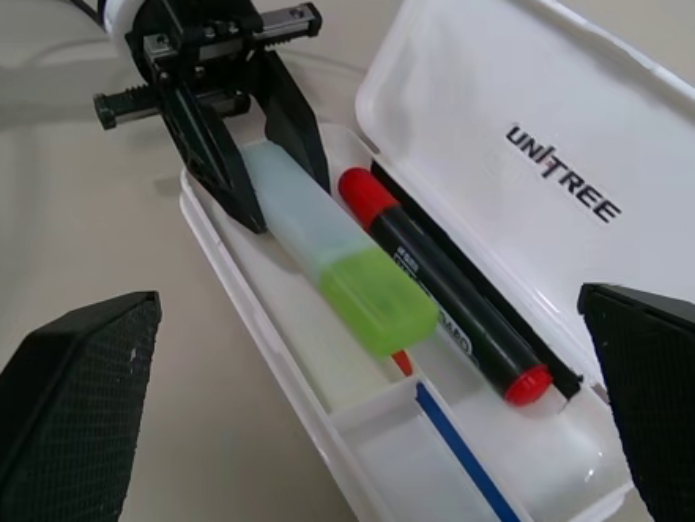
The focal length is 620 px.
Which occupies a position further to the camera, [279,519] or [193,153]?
[193,153]

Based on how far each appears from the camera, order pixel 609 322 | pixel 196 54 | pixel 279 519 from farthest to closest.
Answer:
1. pixel 196 54
2. pixel 279 519
3. pixel 609 322

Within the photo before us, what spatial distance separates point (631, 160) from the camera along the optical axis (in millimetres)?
225

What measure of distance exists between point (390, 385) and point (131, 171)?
0.16m

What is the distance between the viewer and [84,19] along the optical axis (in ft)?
1.22

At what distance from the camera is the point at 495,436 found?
8.54 inches

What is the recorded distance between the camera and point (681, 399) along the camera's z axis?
76 millimetres

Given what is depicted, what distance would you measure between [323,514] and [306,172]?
138mm

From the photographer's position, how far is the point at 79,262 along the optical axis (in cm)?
24.9

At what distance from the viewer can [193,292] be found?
0.25 meters

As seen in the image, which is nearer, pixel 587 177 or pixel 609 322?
pixel 609 322

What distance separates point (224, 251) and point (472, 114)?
0.12m

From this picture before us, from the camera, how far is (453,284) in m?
0.25

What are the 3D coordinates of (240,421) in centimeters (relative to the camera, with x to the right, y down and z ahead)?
(-3.7, 5.5, 21.1)

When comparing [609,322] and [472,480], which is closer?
[609,322]

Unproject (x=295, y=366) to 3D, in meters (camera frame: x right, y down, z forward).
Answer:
(-0.018, 0.037, 0.219)

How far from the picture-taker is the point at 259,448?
0.20 m

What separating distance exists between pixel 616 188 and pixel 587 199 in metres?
0.01

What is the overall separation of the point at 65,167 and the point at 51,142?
22mm

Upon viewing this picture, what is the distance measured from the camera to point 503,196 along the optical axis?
0.867 ft

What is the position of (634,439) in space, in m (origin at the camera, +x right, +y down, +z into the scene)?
(0.040, 0.025, 0.087)

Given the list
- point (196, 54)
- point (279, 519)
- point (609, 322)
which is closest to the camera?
point (609, 322)

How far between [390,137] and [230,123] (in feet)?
0.26
